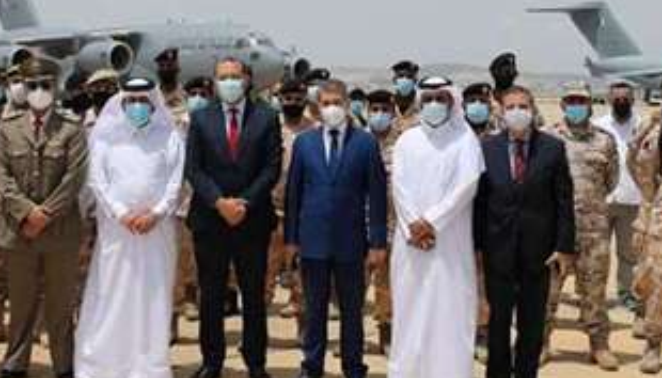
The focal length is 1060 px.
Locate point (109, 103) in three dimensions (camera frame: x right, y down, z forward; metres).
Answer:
(-1.25, -0.48, 5.91)

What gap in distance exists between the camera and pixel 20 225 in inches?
226

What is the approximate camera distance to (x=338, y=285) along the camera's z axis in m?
5.91

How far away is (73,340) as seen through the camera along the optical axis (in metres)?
5.99

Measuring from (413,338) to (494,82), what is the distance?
7.00ft

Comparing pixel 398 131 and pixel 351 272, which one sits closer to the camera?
pixel 351 272

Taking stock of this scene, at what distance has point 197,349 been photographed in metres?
6.97

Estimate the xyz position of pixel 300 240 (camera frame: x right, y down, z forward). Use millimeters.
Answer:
(-174, 284, 5857)

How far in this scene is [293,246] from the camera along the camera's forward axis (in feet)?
19.3

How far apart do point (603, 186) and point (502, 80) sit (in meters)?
0.93

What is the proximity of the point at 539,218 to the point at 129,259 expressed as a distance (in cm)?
224

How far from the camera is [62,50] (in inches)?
1116

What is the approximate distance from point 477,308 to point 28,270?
2.55 metres

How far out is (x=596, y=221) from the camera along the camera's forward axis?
6672mm

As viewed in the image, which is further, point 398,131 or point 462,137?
point 398,131

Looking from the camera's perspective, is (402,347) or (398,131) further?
(398,131)

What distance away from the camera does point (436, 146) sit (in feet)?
18.5

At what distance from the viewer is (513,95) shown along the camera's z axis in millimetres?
5727

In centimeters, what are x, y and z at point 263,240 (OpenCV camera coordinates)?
(-38, 29, 597)

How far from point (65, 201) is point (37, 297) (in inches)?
24.2

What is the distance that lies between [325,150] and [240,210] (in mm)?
572
